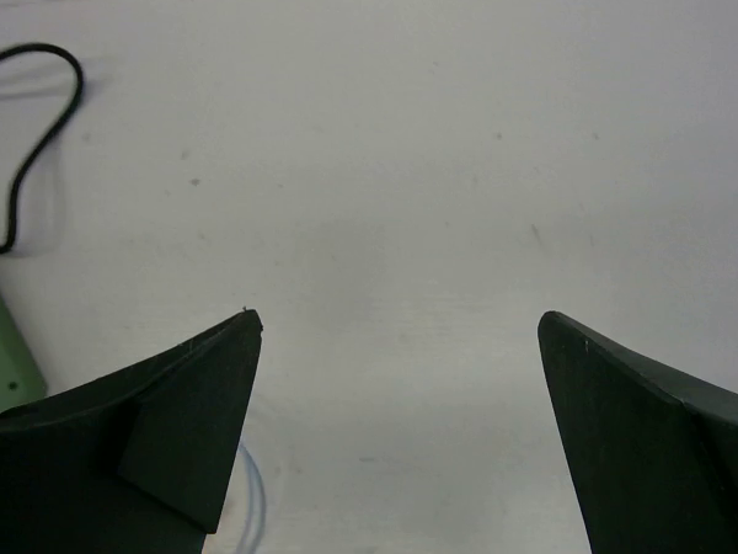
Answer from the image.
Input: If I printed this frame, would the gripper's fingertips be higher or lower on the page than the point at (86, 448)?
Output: higher
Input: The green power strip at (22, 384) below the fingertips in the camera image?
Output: yes
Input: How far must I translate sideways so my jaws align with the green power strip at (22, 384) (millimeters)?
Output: 265 mm left
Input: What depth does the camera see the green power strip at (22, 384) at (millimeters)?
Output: about 334 mm
